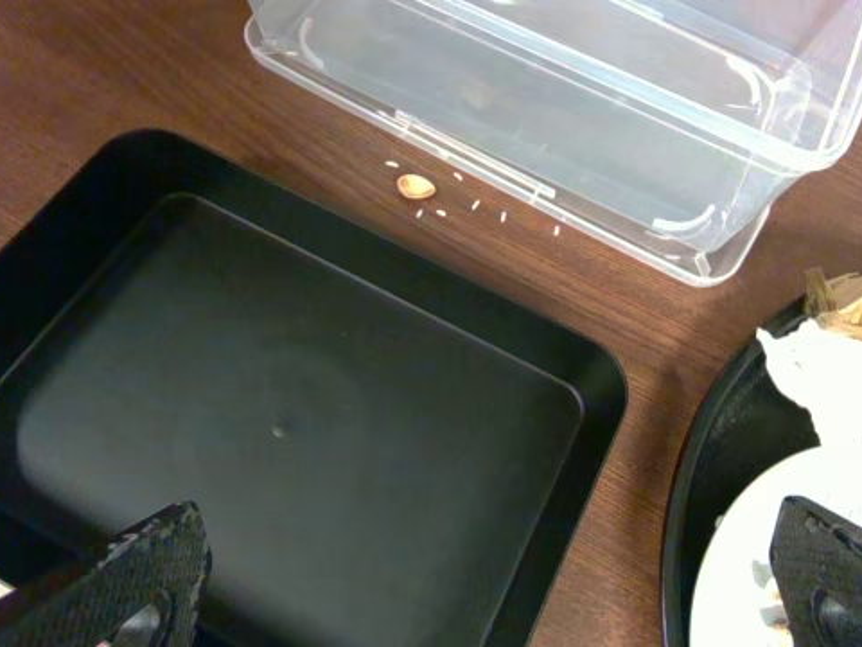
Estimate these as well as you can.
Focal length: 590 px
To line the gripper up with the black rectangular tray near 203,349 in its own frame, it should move 14.1 centimeters left and 6.2 centimeters down.
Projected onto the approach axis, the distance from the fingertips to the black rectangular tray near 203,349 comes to 17.6 centimeters.
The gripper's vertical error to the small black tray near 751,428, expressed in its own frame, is 10.2 centimeters down.
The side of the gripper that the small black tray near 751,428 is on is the right.
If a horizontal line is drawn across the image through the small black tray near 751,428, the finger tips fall below it.
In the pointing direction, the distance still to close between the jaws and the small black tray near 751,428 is 16.8 centimeters.
